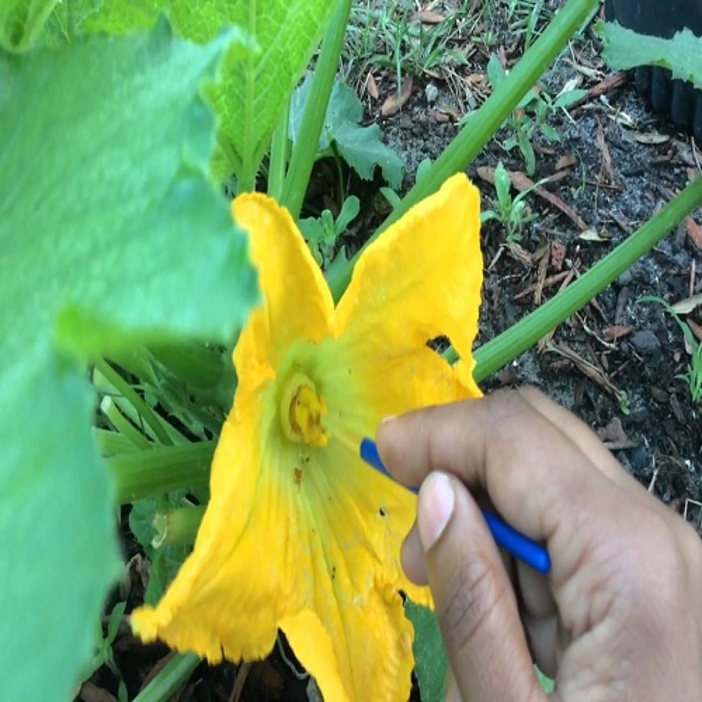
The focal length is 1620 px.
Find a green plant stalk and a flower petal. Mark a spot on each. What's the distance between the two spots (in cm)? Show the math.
Green plant stalk: pixel (160, 471), depth ≈ 59.5 cm
Flower petal: pixel (414, 303), depth ≈ 59.1 cm
Gap in the image plane ≈ 11.1 cm
Depth gap = 59.5 - 59.1 = 0.4 cm
Straight-line distance = √(gap in the image plane² + depth gap²) = √(11.1² + 0.4²) = 11.1 cm
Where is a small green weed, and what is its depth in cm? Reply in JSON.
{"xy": [531, 115], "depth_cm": 100.7}
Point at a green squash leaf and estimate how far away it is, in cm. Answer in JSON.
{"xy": [350, 134], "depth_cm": 93.9}
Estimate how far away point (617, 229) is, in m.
0.967
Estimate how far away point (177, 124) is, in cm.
41.3
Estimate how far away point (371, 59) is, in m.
1.023
